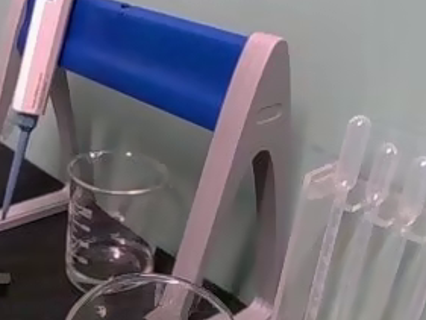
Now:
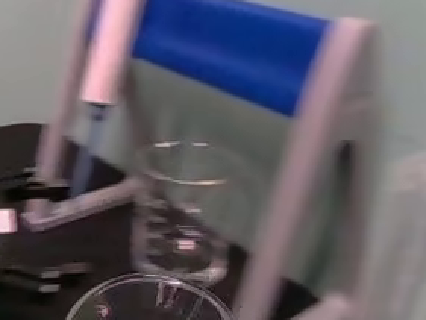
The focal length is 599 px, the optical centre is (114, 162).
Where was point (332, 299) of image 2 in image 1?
[255, 305]
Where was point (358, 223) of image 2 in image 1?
[277, 232]
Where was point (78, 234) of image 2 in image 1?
[8, 244]
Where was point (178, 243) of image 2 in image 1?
[111, 251]
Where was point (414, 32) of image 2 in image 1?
[327, 49]
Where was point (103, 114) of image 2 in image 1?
[34, 124]
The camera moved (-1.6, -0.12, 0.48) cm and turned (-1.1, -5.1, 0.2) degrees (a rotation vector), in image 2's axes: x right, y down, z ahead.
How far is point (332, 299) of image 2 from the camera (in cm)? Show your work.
Same point in image 1: (255, 305)
Lens distortion: small
With the camera's turn undone = (255, 305) rotated by (1.1, 5.1, -0.2) degrees = (312, 296)
Disparity in x = 312 - 332 = -20 px
Pixels from centre = 312 - 114 = 198 px
Depth = (focal length · move right - pixels from centre · move ahead) / disparity = (599 · (-1.6) - 198 · 0.48) / (-20) = (-958.4 - 95.04) / (-20) = -1053.44 / (-20) = 52.7 cm
